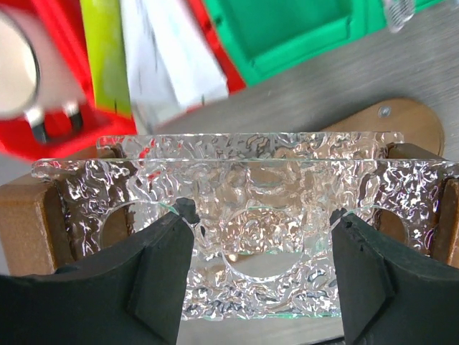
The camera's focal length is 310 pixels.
In the direction the gripper is pointing, how far off is the white enamel mug @ (19,83)?
Answer: ~0.138 meters.
State the lateral offset of the white enamel mug @ (19,83) with respect to the gripper tips.
Answer: Left by 0.201 meters.
